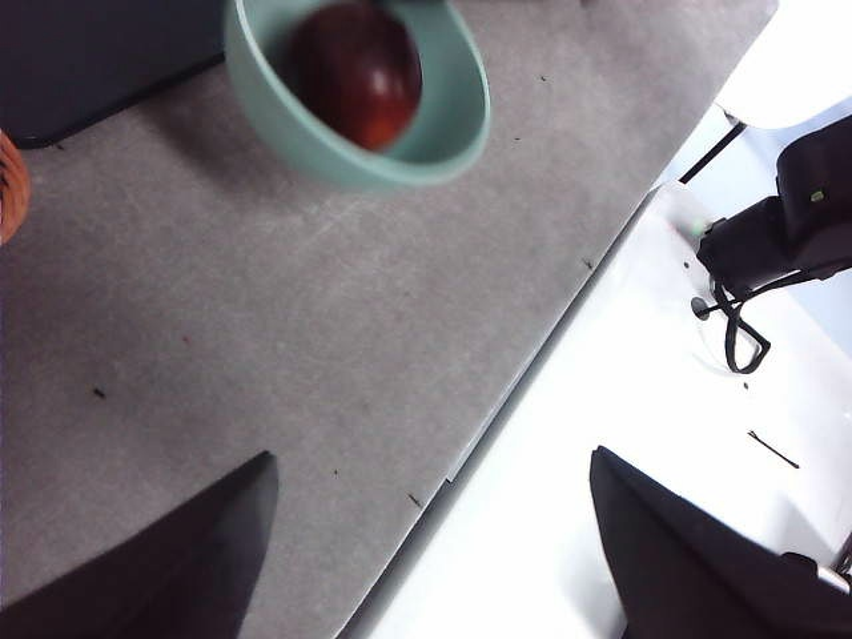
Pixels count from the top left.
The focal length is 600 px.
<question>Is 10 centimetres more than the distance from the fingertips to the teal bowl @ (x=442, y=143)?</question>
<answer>no</answer>
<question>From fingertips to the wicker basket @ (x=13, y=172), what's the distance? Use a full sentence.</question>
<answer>The gap from the gripper tips to the wicker basket @ (x=13, y=172) is around 20.2 centimetres.</answer>
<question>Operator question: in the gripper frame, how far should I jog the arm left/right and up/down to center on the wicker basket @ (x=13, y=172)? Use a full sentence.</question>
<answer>To center the wicker basket @ (x=13, y=172) on the tool axis, the gripper moves 15.5 centimetres to the left and 4.4 centimetres up.</answer>
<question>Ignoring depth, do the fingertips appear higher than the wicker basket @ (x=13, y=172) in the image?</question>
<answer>No.</answer>
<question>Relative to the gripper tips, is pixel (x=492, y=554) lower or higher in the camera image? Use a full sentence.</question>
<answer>Pixel (x=492, y=554) is lower in the camera image.</answer>
